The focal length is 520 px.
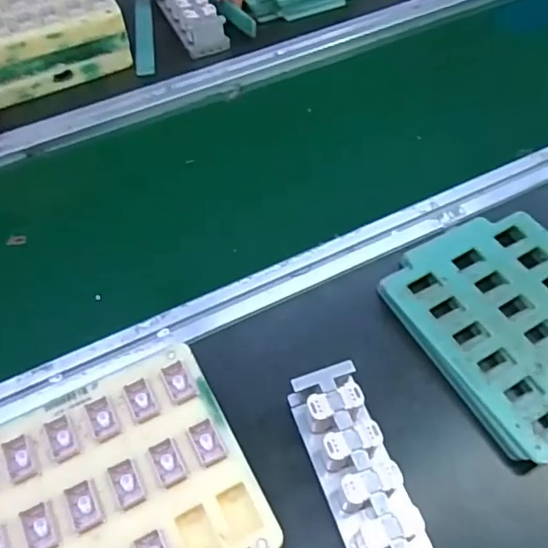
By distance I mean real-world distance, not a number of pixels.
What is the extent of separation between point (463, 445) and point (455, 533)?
7.3cm

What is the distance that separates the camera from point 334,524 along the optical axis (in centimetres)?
38.7

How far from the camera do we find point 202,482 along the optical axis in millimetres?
367

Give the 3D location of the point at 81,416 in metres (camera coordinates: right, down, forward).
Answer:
(-0.149, 0.110, 0.393)

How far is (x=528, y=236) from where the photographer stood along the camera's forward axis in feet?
1.716

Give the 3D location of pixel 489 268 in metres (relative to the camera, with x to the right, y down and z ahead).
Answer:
(0.209, -0.005, 0.507)

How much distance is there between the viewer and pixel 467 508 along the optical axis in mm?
393

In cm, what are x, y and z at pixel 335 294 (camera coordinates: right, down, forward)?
(6.1, 2.1, 51.4)

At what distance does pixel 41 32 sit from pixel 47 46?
16mm

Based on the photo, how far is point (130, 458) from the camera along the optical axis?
0.373 meters

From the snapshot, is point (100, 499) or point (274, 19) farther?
point (274, 19)

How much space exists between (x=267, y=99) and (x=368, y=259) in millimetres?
306

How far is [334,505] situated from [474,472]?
11.9 cm

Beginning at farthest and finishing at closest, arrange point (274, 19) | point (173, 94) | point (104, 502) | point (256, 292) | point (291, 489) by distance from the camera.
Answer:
1. point (274, 19)
2. point (173, 94)
3. point (256, 292)
4. point (291, 489)
5. point (104, 502)

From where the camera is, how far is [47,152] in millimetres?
668

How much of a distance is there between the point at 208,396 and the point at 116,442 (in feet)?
0.252

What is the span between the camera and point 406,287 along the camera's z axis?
49.4 centimetres

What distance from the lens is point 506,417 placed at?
1.374ft

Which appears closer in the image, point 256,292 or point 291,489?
point 291,489

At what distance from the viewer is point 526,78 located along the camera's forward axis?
979 millimetres

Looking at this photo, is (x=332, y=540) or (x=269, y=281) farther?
(x=269, y=281)

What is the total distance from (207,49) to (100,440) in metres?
0.570

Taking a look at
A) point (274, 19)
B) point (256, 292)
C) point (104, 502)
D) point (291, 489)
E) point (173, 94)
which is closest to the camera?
point (104, 502)
